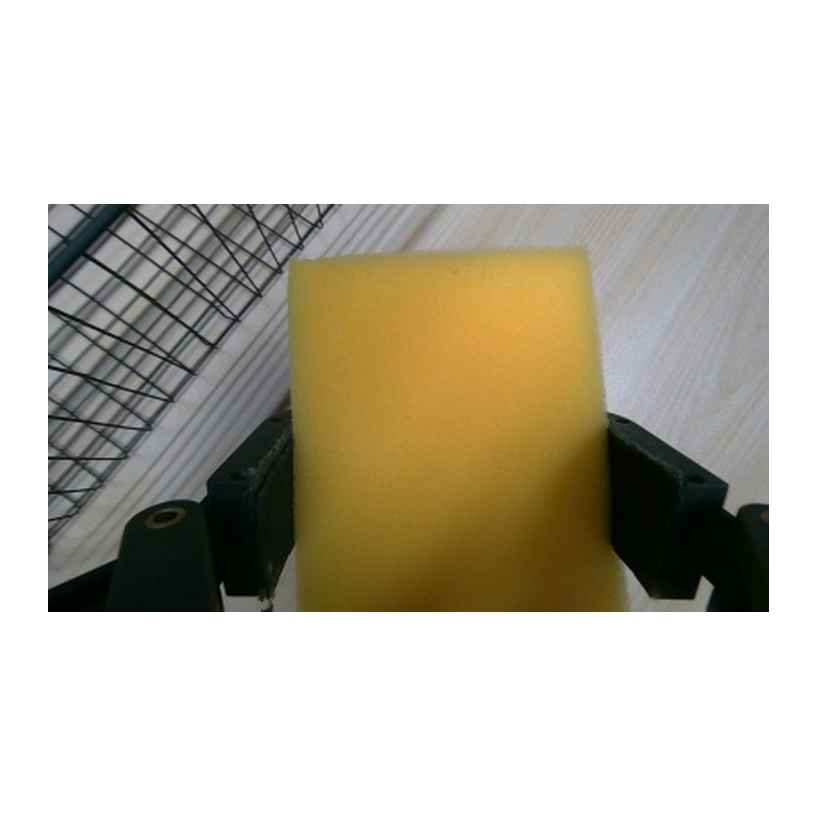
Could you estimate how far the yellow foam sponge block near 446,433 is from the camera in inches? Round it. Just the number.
3

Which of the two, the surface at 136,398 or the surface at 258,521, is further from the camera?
surface at 136,398

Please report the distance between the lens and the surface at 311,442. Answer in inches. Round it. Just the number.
3

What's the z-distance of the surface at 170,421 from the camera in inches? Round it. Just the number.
6

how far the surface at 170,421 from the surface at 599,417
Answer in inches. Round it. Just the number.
6

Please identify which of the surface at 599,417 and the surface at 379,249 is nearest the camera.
surface at 599,417

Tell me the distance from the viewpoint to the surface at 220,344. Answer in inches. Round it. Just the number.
6

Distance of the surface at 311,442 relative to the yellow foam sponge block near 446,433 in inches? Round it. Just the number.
1

